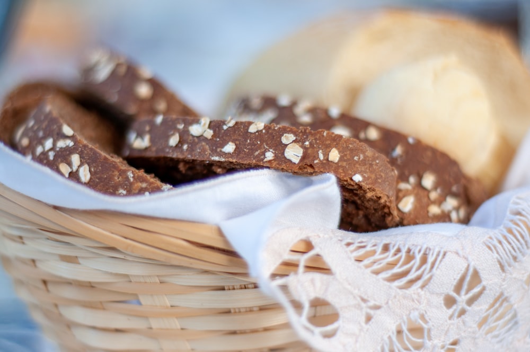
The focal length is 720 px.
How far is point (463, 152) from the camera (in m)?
0.31
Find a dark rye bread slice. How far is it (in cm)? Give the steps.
Location: (274, 152)
Opposite edges: (130, 131), (395, 184)
Size in pixels = sqrt((395 - 130)^2 + (184 - 131)^2) = 270 px
Physical size: about 9.5 cm
Depth = focal length * physical size / size in pixels = 720 * 9.5 / 270 = 25.3 cm
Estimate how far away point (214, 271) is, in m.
0.23
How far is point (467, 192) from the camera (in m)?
0.29
